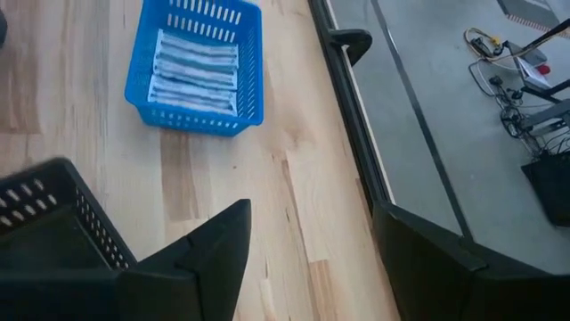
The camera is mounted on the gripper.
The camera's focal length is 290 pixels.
Query: how far in front of the tool tip is the black basket at x=60, y=235, along the approach
[cm] Return JSON.
Result: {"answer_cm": 8.7}
Query: Lining up with the black basket at x=60, y=235 — what's the left/right and up/down move for the gripper? [cm] Return JSON. Positive means right and down.
Result: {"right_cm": -18.2, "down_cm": 7.3}
Query: how far do the fingers have to go forward to get to the bright blue basket at x=205, y=21
[cm] Return JSON.
Result: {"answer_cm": 26.2}
Query: With depth held fixed, what translation aligns the gripper with the bright blue basket at x=205, y=21? [cm] Return JSON. Count right and down as positive.
Result: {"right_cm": -10.2, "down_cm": -8.9}
